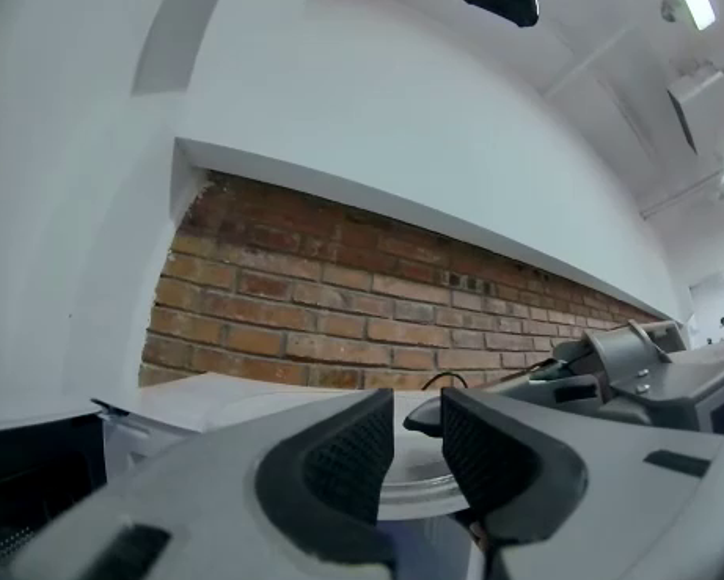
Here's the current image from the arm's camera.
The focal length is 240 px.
What is the direct line distance between the point at column 589, row 458 and the point at column 476, row 340 in centimeters? Number only.
66.7

Which is closer to where the photo was taken from, the point at column 589, row 458 or the point at column 303, row 280?
point at column 589, row 458

Please tell me the depth of the point at column 476, row 340 as seen from the camera. (in centimeters) Number only.
63.4

The point at column 515, row 91 is how far from the camera in centimeters? Number only.
102.0

Does the point at column 451, row 190 or the point at column 250, row 131 sit farther from the camera?
point at column 451, row 190

Determine whether the point at column 376, row 106 is positioned at a distance of less than 31 cm from the camera.
no

